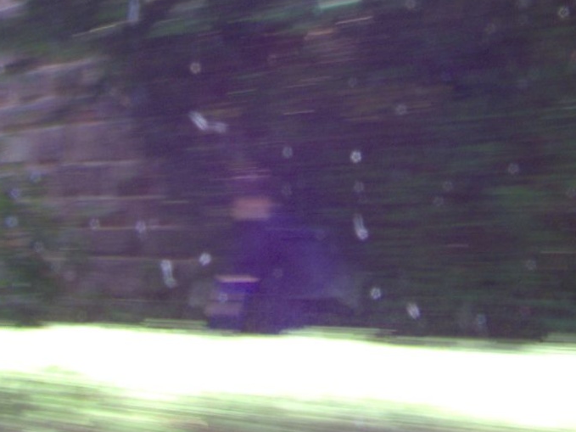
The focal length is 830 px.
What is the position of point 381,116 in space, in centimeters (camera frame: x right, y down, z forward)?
(68, -70, 617)

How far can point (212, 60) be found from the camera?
6604 millimetres

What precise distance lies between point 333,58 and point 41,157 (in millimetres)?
6118

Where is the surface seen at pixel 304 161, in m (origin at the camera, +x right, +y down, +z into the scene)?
(0.12, -0.40, 6.38)

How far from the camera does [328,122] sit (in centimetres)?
621

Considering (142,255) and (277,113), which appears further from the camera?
(142,255)

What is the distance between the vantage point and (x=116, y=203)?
10465 mm

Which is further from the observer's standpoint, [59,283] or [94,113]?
[94,113]

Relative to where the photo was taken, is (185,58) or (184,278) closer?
(185,58)

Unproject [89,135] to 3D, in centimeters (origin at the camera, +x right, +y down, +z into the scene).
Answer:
(-254, -98, 1073)

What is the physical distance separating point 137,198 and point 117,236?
562 millimetres

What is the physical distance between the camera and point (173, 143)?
7.35 metres

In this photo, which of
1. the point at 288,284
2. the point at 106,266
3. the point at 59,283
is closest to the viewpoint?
the point at 288,284

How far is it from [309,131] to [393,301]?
140 centimetres

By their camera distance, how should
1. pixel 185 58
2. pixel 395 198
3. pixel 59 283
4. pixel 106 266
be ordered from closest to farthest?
pixel 395 198 < pixel 185 58 < pixel 59 283 < pixel 106 266

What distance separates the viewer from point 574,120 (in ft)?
17.7

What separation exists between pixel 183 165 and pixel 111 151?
3.65 meters

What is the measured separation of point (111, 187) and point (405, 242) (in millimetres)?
5558

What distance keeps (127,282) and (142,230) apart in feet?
2.20

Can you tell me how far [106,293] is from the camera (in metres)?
10.5

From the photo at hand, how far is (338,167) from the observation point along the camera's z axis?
6.07 m

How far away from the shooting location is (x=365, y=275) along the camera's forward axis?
6.03 m

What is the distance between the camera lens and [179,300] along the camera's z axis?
996cm
